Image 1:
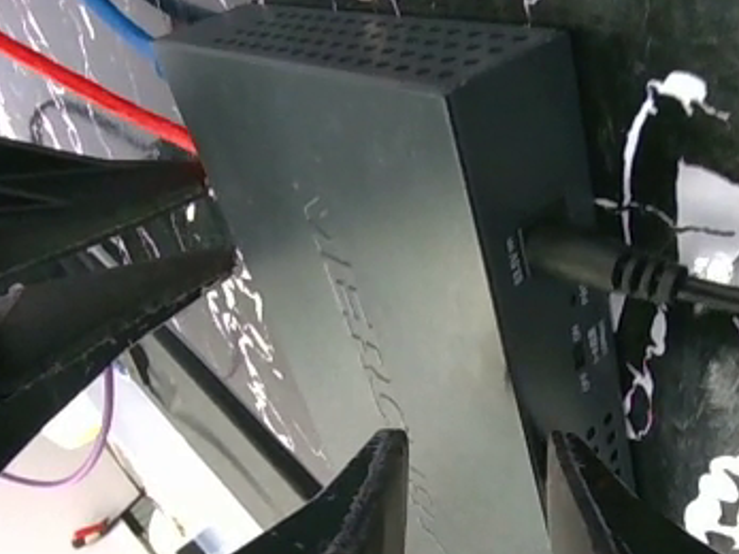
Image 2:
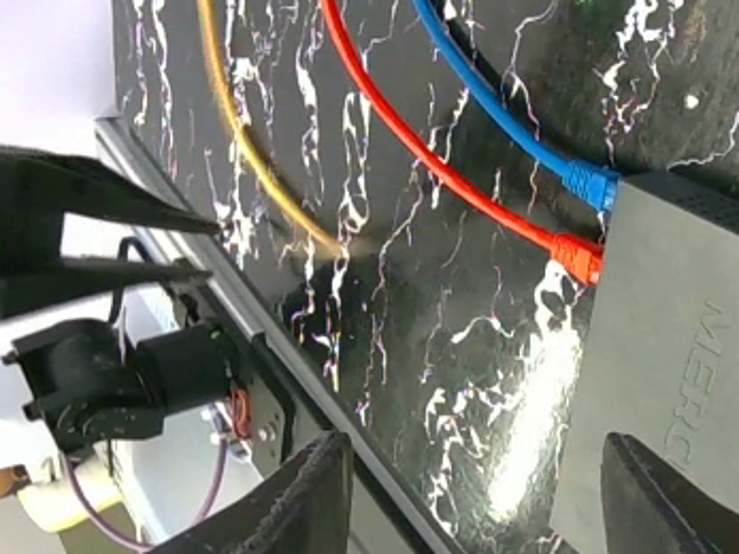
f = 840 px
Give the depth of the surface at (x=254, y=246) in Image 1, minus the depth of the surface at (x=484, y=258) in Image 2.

-18.6 centimeters

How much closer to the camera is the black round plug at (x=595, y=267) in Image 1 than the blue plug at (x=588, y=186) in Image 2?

18.3 centimeters

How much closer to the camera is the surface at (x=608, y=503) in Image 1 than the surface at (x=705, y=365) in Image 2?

15.5 centimeters

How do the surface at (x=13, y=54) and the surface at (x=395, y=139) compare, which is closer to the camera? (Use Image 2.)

The surface at (x=395, y=139)

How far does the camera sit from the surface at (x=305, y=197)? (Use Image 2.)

Around 52.6 centimeters

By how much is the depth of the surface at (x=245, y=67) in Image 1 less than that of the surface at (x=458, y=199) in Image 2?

23.9 centimeters

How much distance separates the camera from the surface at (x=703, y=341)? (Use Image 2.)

Around 25.7 centimeters

